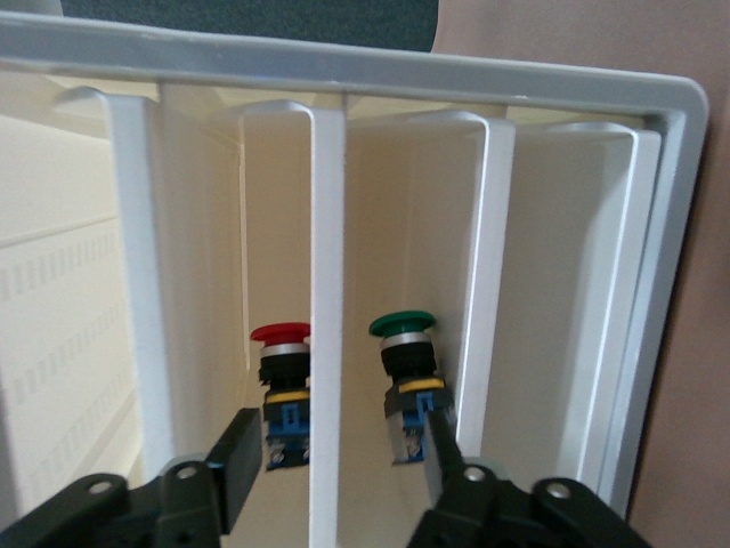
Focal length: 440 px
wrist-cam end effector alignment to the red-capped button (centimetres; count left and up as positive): [+4.1, +2.4]
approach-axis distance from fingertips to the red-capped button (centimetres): 8.7
